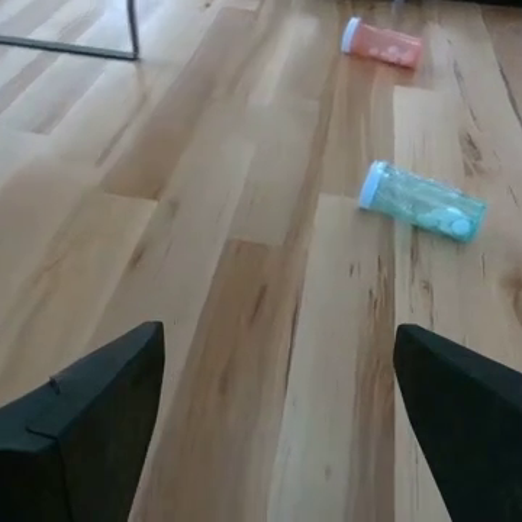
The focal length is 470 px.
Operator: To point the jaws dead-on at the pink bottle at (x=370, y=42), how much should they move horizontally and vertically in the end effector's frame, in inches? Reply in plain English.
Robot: It's 3.6 in to the right and 3.8 in up.
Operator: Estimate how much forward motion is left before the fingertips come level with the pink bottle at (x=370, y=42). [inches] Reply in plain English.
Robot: Close to 12.9 in.
